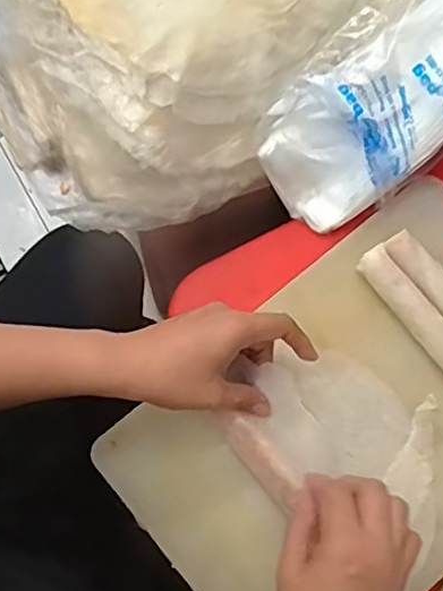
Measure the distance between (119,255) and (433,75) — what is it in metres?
0.322

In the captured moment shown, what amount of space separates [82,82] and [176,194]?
12.4 cm

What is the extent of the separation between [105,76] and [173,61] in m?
0.066

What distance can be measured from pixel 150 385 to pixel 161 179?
21.2cm

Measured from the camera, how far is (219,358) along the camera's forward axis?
0.454 m

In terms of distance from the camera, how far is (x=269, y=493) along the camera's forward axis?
19.83 inches

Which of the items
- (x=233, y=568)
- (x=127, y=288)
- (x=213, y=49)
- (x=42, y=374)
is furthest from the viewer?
(x=127, y=288)

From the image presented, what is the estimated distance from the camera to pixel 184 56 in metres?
0.539

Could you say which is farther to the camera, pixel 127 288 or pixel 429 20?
pixel 127 288

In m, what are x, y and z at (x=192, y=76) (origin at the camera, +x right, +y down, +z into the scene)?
(-0.025, -0.171, 0.543)

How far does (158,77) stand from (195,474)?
1.063 ft

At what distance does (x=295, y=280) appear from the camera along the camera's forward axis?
569 mm

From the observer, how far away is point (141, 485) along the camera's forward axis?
0.512 metres

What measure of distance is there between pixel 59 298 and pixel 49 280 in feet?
0.071

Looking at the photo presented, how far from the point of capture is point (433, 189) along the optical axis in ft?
1.986

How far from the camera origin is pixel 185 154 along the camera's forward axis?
1.885 feet

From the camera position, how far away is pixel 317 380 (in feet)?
1.764

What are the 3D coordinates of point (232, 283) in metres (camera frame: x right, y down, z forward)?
(0.009, -0.007, 0.574)

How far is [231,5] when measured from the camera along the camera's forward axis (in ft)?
1.782

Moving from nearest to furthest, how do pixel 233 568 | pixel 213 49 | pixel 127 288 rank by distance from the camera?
1. pixel 233 568
2. pixel 213 49
3. pixel 127 288

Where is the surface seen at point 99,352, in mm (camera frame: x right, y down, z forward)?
(-86, 42, 441)

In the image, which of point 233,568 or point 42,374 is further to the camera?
point 233,568

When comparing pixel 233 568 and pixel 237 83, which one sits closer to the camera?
pixel 233 568
